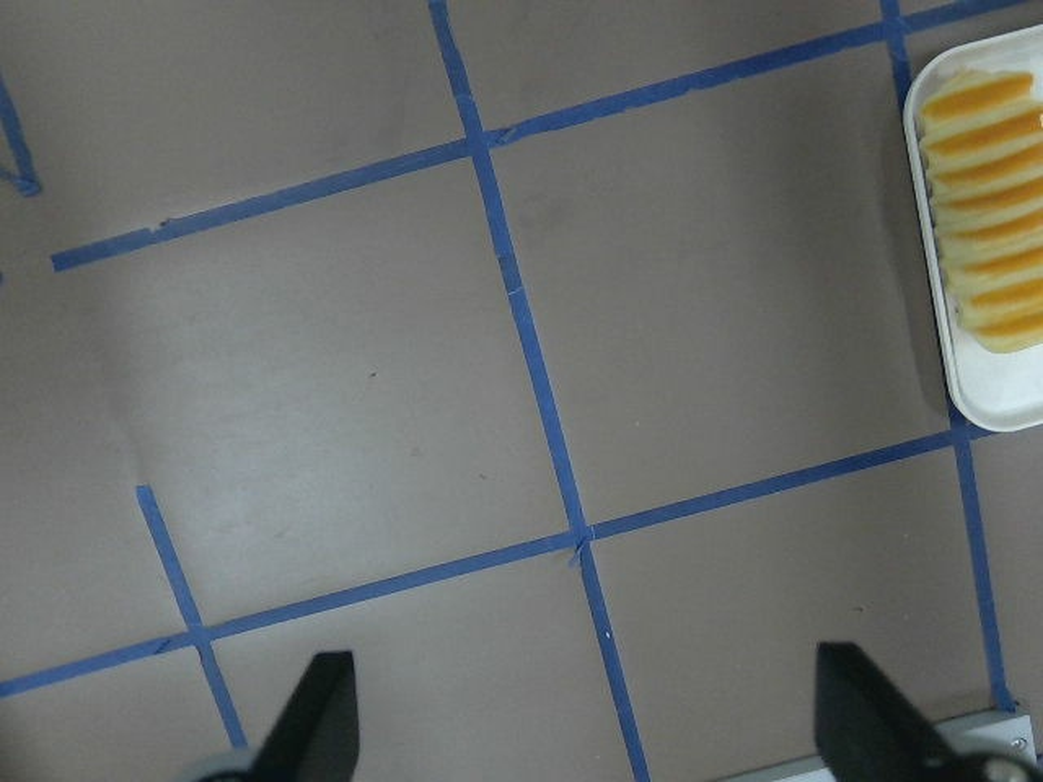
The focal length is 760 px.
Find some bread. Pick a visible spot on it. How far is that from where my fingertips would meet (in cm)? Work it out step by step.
Where the fingertips would meet: pixel (580, 663), depth ~ 16.0 cm
Bread: pixel (983, 121), depth ~ 38.4 cm
Forward = object depth - fingertip depth = 38.4 - 16.0 = 22.4 cm
Right of the fingertips ~ 22.2 cm
Down from the fingertips ~ -19.5 cm
Distance = sqrt(forward**2 + right**2 + down**2) = sqrt(22.4**2 + 22.2**2 + (-19.5)**2) = 37.1 cm
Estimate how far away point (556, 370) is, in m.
0.44
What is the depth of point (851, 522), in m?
0.46
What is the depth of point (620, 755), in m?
0.49
